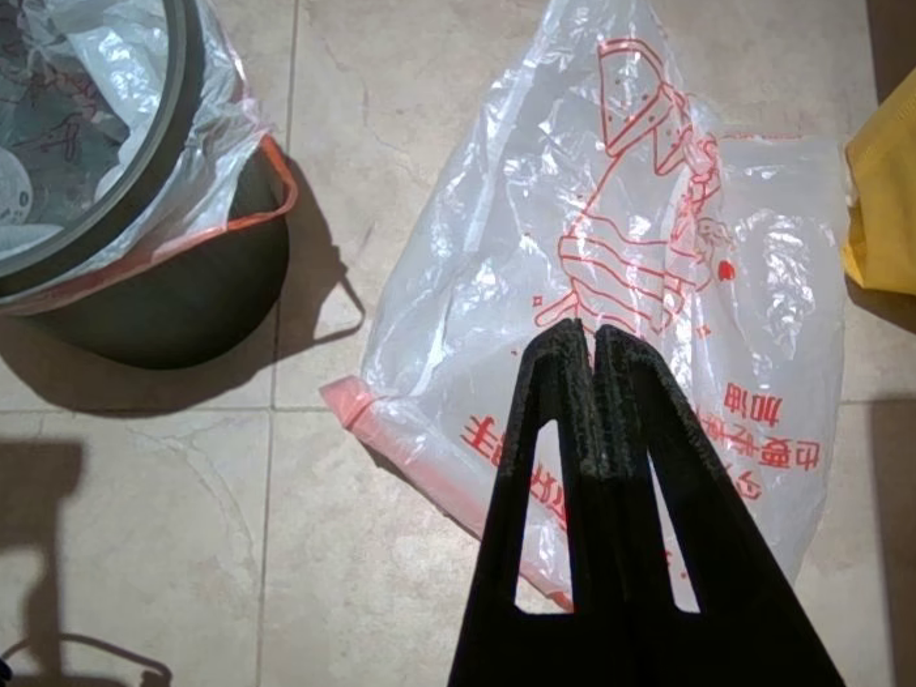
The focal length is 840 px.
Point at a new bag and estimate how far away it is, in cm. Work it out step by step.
Location: (627, 212)
Edge pixels: (445, 168), (841, 386)
Span in the image = sqrt((841 - 445)^2 + (386 - 168)^2) = 452 px
True span: about 32.9 cm
Distance from the camera = focal length * true span / span in the image = 840 * 32.9 / 452 = 61.1 cm
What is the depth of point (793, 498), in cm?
58.4
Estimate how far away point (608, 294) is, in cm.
62.9
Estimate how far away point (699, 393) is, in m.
0.595
